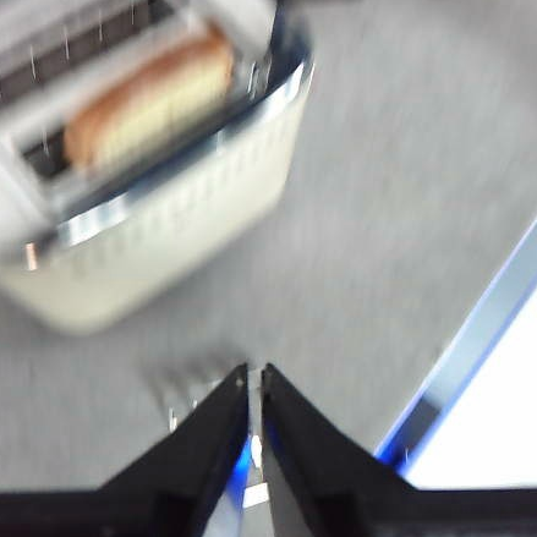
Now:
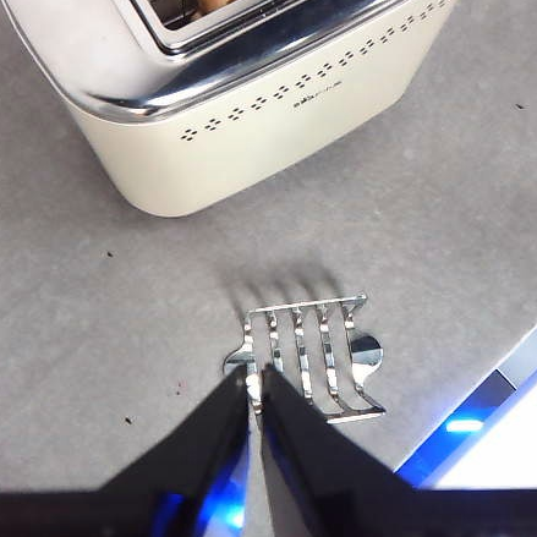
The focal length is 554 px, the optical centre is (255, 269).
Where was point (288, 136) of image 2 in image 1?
[177, 244]
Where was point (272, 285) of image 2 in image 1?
[189, 369]
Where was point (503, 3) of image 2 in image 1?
[359, 101]
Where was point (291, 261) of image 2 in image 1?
[205, 350]
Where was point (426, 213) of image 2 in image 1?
[319, 289]
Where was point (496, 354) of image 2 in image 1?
[399, 407]
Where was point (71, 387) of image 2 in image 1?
hidden
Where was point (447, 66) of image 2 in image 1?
[319, 160]
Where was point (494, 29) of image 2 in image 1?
[355, 124]
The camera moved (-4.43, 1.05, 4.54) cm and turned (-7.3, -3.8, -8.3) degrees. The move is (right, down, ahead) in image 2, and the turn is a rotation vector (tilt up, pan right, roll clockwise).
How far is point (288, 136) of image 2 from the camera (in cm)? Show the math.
Match in image 1: (177, 244)
Lens distortion: small
With the camera's turn undone = (177, 244) rotated by (7.3, 3.8, 8.3) degrees = (223, 165)
Disparity in x = 223 − 288 = -65 px
Pixels from centre = 223 − 255 = -32 px
Depth = (focal length × move right − pixels from centre × move ahead) / disparity = (554 × (-4.43) − (-32) × 4.54) / (-65) = (-2454.22 − (-145.28)) / (-65) = -2308.94 / (-65) = 35.5 cm
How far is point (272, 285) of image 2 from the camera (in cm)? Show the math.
Match in image 1: (189, 369)
Lens distortion: small
With the camera's turn undone = (189, 369) rotated by (7.3, 3.8, 8.3) degrees = (218, 290)
Disparity in x = 218 − 272 = -54 px
Pixels from centre = 218 − 255 = -37 px
Depth = (focal length × move right − pixels from centre × move ahead) / disparity = (554 × (-4.43) − (-37) × 4.54) / (-54) = (-2454.22 − (-167.98)) / (-54) = -2286.24 / (-54) = 42.3 cm
